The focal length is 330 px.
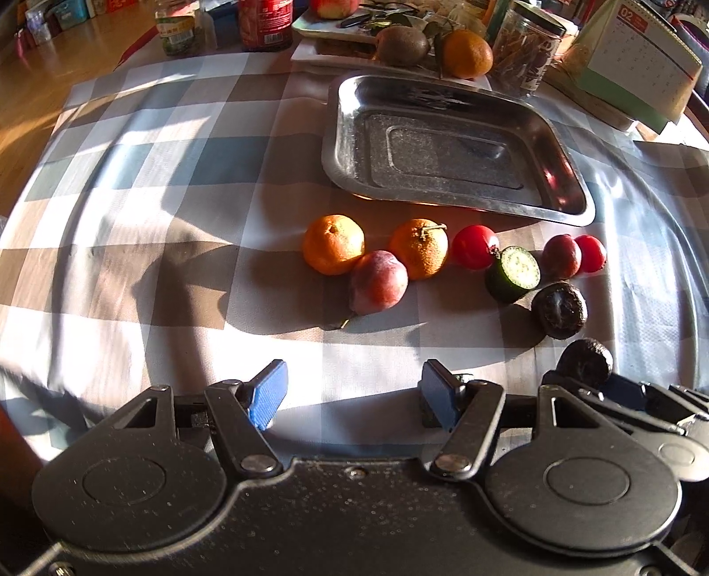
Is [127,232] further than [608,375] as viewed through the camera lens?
Yes

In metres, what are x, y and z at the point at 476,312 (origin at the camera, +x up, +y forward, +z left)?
(-0.017, 0.228, -0.085)

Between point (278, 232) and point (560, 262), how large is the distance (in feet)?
0.732

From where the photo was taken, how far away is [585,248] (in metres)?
0.237

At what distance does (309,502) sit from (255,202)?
23.3 cm

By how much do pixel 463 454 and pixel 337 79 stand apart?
33.2cm

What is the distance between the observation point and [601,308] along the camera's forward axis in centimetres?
23.5

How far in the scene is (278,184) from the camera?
0.837ft

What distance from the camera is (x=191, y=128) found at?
280 millimetres

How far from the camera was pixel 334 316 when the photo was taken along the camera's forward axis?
0.706ft

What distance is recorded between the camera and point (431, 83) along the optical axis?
0.976 feet

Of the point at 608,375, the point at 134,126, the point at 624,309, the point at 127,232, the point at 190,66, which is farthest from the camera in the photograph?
the point at 190,66

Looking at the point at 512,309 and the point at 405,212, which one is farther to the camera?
the point at 405,212

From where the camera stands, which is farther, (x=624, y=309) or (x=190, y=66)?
(x=190, y=66)

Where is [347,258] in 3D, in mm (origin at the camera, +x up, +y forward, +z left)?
(19, 205, 7)

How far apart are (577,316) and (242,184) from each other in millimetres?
284

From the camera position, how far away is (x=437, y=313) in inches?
8.83

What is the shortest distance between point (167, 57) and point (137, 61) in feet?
0.253

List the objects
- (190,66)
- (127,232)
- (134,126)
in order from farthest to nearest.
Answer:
1. (190,66)
2. (134,126)
3. (127,232)

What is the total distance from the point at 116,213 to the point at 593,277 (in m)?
0.436

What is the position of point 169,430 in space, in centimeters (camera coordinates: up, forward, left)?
(-3.4, 6.6, 4.6)

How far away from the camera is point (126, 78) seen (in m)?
0.314

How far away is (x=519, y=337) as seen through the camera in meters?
0.223
